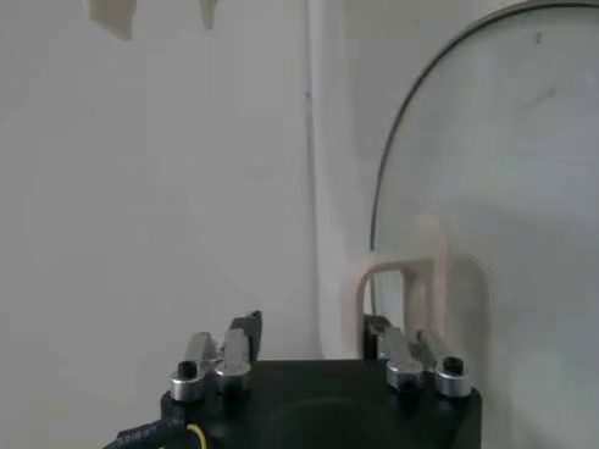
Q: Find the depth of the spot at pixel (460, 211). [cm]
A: 21.4 cm from the camera.
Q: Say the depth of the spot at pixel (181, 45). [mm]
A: 512 mm from the camera.
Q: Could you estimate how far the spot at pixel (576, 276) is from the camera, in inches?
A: That's 5.7 in.
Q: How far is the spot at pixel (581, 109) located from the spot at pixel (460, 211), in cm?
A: Around 8.2 cm, point to point.
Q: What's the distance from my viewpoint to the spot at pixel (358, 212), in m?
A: Around 0.384 m.
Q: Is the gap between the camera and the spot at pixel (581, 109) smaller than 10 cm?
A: no
